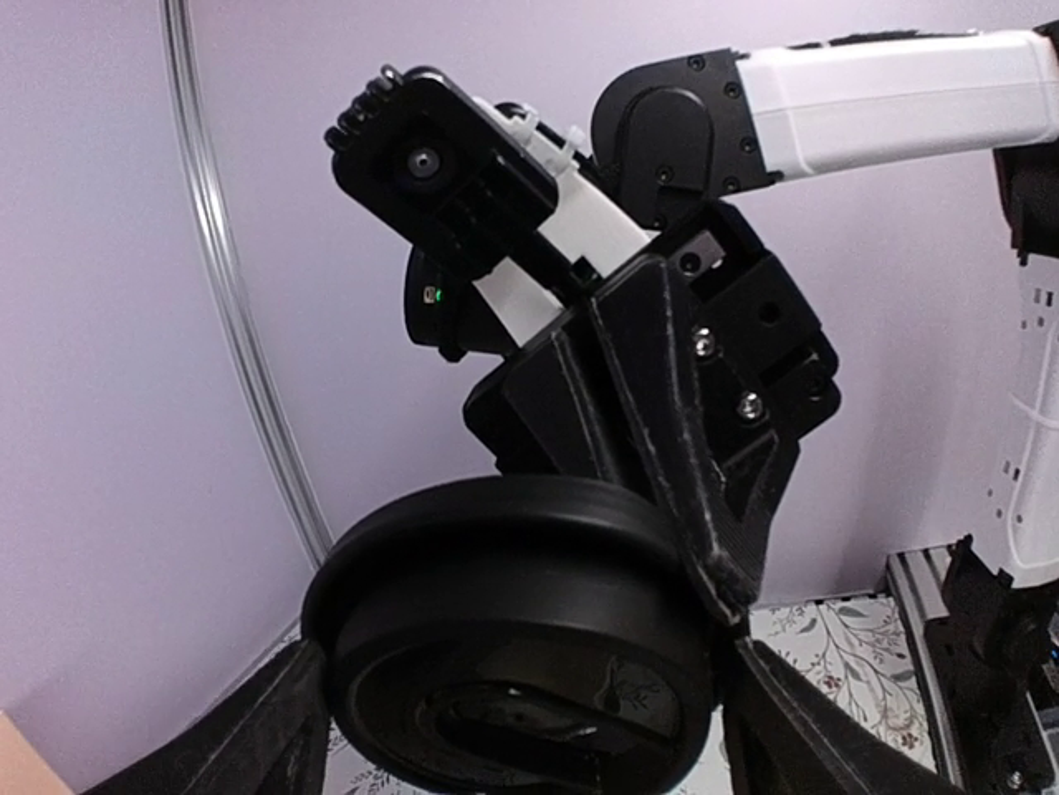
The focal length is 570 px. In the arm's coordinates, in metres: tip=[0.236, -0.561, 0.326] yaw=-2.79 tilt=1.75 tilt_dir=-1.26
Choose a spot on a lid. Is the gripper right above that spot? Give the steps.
Lid: at (513, 630)
Spot straight below the gripper: (526, 675)
Offset right in the image ≈ 0.003 m
Offset up in the image ≈ -0.016 m, after correcting for the viewing angle (in raw pixels, the point is above the landing spot)
Image right, in the arm's axes = (cos(yaw), sin(yaw)) = (cos(-2.79), sin(-2.79)) = (-0.939, -0.344)
Image up, in the arm's axes = (-sin(yaw), cos(yaw)) = (0.344, -0.939)
Move = offset right × image right + offset up × image up = 0.003 × (-0.939, -0.344) + (-0.016) × (0.344, -0.939) = (-0.008, 0.014) m
Goal = tip + move = (0.236, -0.561) + (-0.008, 0.014) = (0.228, -0.547) m
Length of the move = √((-0.008)² + 0.014²) = 0.016 m
Lined up (within 0.02 m)? 0.016 < 0.02, so yes
